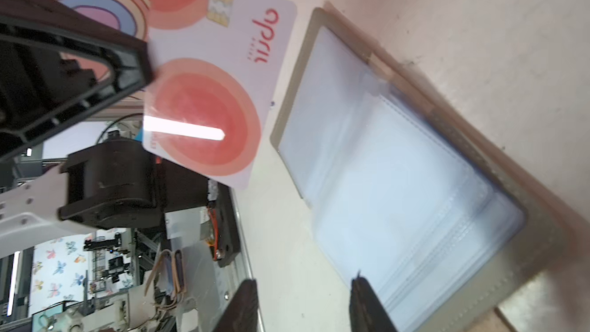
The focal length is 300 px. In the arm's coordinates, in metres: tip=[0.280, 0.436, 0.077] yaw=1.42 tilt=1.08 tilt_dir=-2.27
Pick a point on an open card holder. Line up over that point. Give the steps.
Open card holder: at (392, 181)
Going straight down, the gripper lands at: (413, 253)
Gap right in the picture ≈ -0.011 m
Gap up in the picture ≈ 0.027 m
Picture right, in the arm's axes = (cos(yaw), sin(yaw)) = (cos(1.42), sin(1.42)) = (0.150, 0.989)
Picture up, in the arm's axes = (-sin(yaw), cos(yaw)) = (-0.989, 0.150)
Move = gap right × picture right + gap up × picture up = -0.011 × (0.150, 0.989) + 0.027 × (-0.989, 0.150) = (-0.028, -0.007) m
Target = tip + move = (0.280, 0.436) + (-0.028, -0.007) = (0.252, 0.429) m
Length of the move = √((-0.028)² + (-0.007)²) = 0.029 m
Lined up before the move (within 0.02 m)? 0.029 ≥ 0.02, so no
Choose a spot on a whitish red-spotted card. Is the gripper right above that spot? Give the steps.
Whitish red-spotted card: at (216, 55)
Going straight down, the gripper lands at: (413, 253)
Gap right in the picture ≈ -0.037 m
Gap up in the picture ≈ 0.075 m
Picture right, in the arm's axes = (cos(yaw), sin(yaw)) = (cos(1.42), sin(1.42)) = (0.150, 0.989)
Picture up, in the arm's axes = (-sin(yaw), cos(yaw)) = (-0.989, 0.150)
Move = gap right × picture right + gap up × picture up = -0.037 × (0.150, 0.989) + 0.075 × (-0.989, 0.150) = (-0.080, -0.025) m
Target = tip + move = (0.280, 0.436) + (-0.080, -0.025) = (0.200, 0.411) m
Length of the move = √((-0.080)² + (-0.025)²) = 0.084 m
Lined up (within 0.02 m)? 0.084 ≥ 0.02, so no
